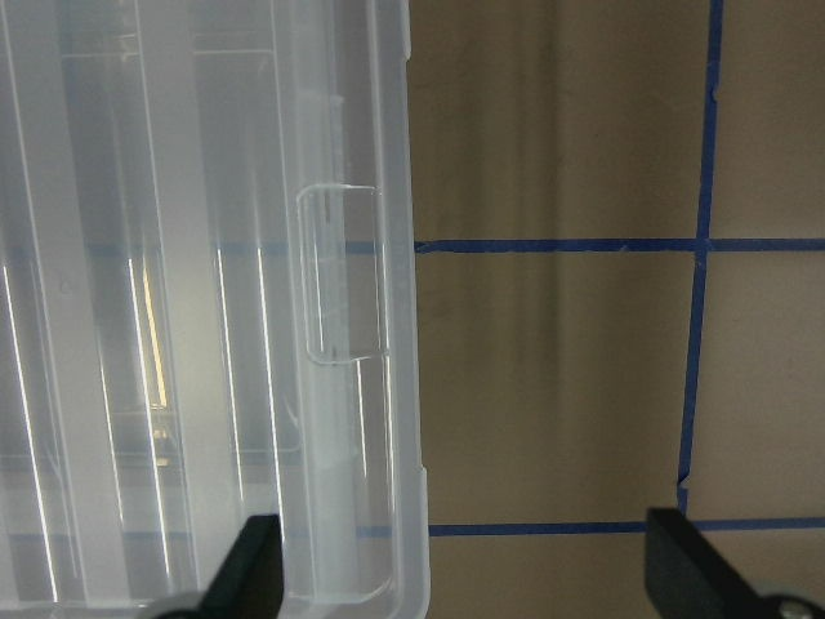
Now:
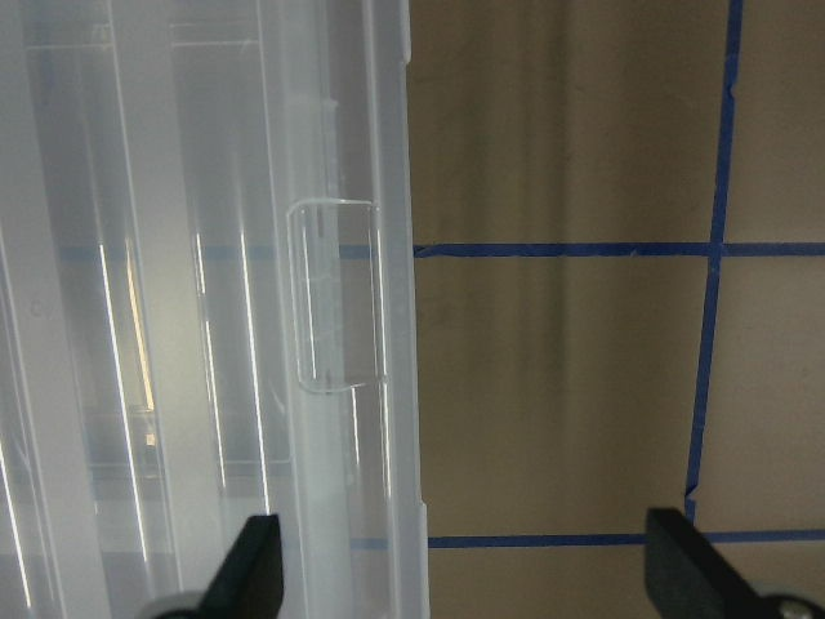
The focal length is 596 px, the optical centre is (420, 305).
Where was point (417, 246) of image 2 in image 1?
[417, 242]
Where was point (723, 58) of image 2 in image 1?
[704, 66]
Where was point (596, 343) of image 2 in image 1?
[589, 335]
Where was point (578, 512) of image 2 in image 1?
[575, 499]
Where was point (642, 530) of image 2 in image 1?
[638, 519]
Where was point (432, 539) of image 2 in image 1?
[433, 524]
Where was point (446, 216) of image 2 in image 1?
[446, 214]
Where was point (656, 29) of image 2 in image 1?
[640, 39]
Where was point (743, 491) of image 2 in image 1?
[735, 479]
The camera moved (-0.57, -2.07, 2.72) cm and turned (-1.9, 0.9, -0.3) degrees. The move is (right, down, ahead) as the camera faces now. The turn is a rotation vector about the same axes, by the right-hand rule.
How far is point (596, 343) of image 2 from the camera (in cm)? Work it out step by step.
Match in image 1: (589, 335)
Lens distortion: small
With the camera's turn undone = (589, 335) rotated by (1.9, -0.9, 0.3) degrees = (579, 316)
Parallax in y = 316 - 343 = -27 px
Pixels from centre = 316 - 305 = 11 px
Depth = (focal length * move down - pixels from centre * move ahead) / parallax = (596 * (-2.07) - 11 * 2.72) / (-27) = (-1233.72 - 29.92) / (-27) = -1263.64 / (-27) = 46.8 cm
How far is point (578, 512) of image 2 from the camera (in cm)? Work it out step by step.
Match in image 1: (575, 499)
Lens distortion: small
With the camera's turn undone = (575, 499) rotated by (1.9, -0.9, 0.3) degrees = (563, 477)
Parallax in y = 477 - 512 = -35 px
Pixels from centre = 477 - 305 = 172 px
Depth = (focal length * move down - pixels from centre * move ahead) / parallax = (596 * (-2.07) - 172 * 2.72) / (-35) = (-1233.72 - 467.84) / (-35) = -1701.56 / (-35) = 48.6 cm
